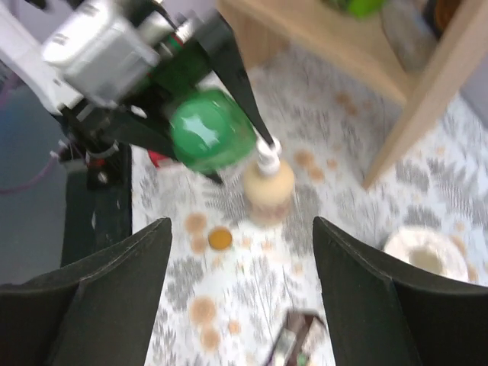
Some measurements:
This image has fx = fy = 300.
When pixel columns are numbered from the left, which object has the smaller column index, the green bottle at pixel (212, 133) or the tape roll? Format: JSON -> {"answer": "the green bottle"}
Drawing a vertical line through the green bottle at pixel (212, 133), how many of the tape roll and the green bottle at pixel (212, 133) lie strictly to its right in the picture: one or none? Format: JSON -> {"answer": "one"}
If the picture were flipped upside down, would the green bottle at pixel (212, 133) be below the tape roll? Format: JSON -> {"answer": "yes"}
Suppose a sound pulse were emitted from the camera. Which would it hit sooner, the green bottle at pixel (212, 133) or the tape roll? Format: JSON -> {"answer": "the green bottle"}
